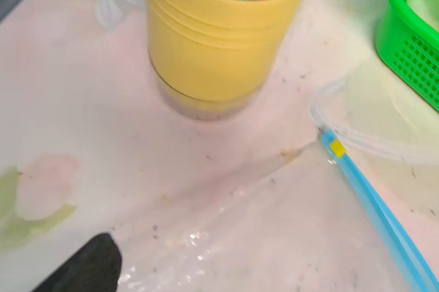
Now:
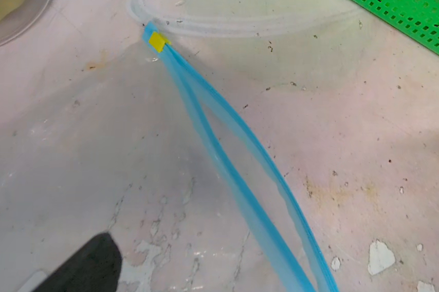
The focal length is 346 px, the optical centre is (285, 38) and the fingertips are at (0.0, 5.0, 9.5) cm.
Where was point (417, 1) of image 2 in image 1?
out of view
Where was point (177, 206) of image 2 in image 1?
out of view
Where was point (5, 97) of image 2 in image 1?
[225, 162]
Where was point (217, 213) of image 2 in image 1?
out of view
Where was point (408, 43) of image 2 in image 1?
out of view
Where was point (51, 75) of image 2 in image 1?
[255, 153]
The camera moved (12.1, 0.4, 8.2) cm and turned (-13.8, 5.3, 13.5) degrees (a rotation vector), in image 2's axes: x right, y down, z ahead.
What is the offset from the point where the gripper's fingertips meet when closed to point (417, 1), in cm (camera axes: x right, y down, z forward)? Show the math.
In image 1: out of view, so can't triangulate
Estimated depth: about 26.8 cm
Right of the camera: about 10.3 cm
Down from the camera: about -2.7 cm
Offset = (right, down, depth) - fingertips = (10.3, -2.7, 26.8) - (0.0, 5.0, 9.5) = (10.3, -7.7, 17.3) cm
Between the fingers? no
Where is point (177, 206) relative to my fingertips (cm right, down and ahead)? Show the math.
In image 1: out of view, so can't triangulate
Estimated depth: about 22.1 cm
Right of the camera: about -6.9 cm
Down from the camera: about 10.0 cm
Offset = (right, down, depth) - fingertips = (-6.9, 10.0, 22.1) - (0.0, 5.0, 9.5) = (-6.9, 5.0, 12.6) cm
Between the fingers? no
